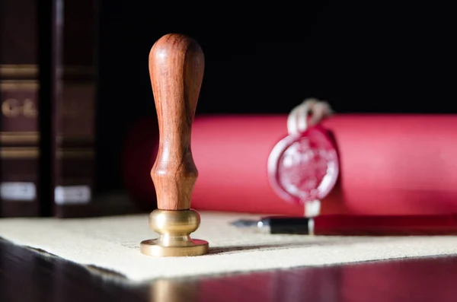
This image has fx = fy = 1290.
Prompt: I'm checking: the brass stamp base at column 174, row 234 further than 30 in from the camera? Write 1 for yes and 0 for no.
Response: 0

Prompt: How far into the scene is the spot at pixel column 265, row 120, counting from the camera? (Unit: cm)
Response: It's roughly 65.5 cm from the lens.

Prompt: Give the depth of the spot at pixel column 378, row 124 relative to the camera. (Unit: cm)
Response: Looks like 62.2 cm.

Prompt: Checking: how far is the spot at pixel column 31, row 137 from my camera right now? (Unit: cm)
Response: Depth: 63.9 cm.

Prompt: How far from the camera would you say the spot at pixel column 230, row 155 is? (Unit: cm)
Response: Roughly 65.9 cm.

